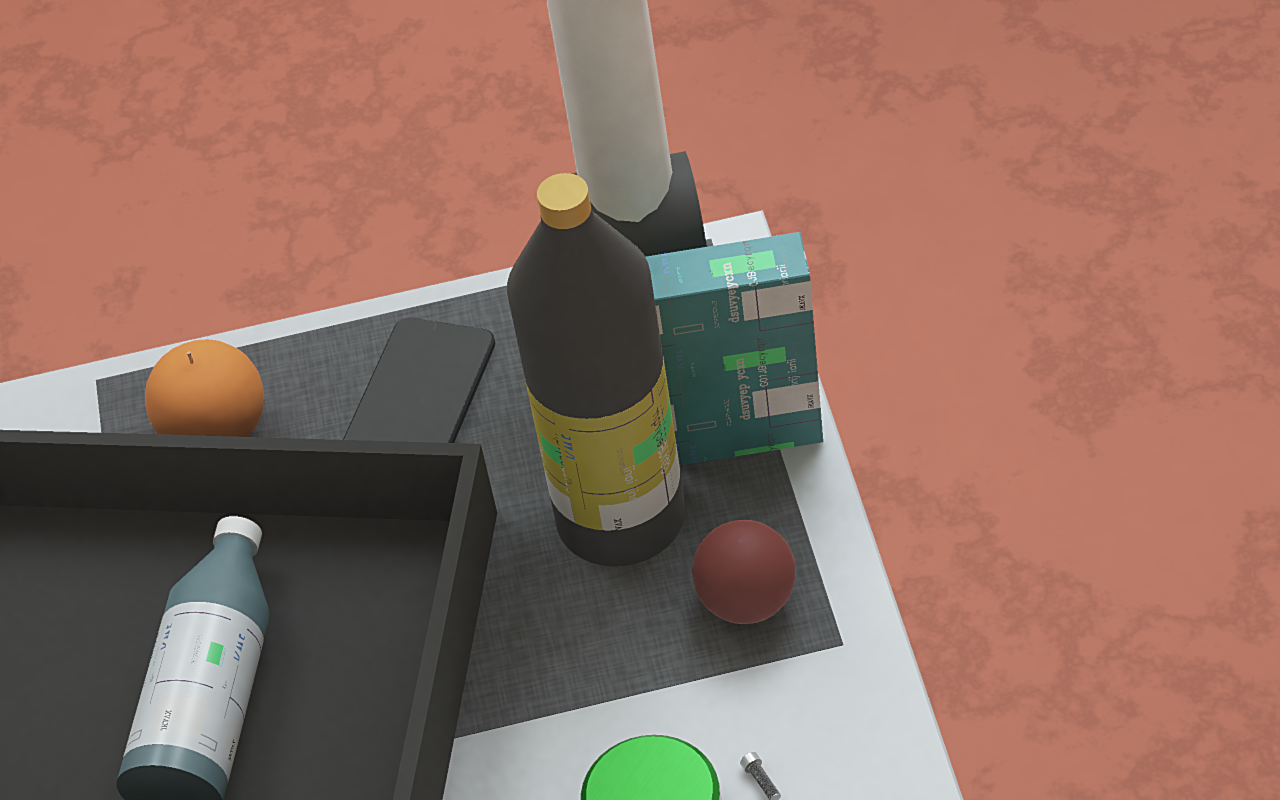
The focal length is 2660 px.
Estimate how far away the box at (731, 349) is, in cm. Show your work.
Real size ≈ 9.9 cm
Endpoints: (664, 360), (814, 336)
Size in pixels = √((814 − 664)² + (360 − 336)²) = 152 px
Distance from the camera = focal length × real size ÷ size in pixels = 2660 × 9.9 ÷ 152 = 173.2 cm
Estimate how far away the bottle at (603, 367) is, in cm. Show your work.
Real size ≈ 8.6 cm
Endpoints: (526, 383), (662, 355)
Size in pixels = √((662 − 526)² + (383 − 355)²) = 139 px
Distance from the camera = focal length × real size ÷ size in pixels = 2660 × 8.6 ÷ 139 = 164.6 cm
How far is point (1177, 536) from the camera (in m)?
2.597
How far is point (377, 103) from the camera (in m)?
3.108
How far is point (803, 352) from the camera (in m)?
1.739
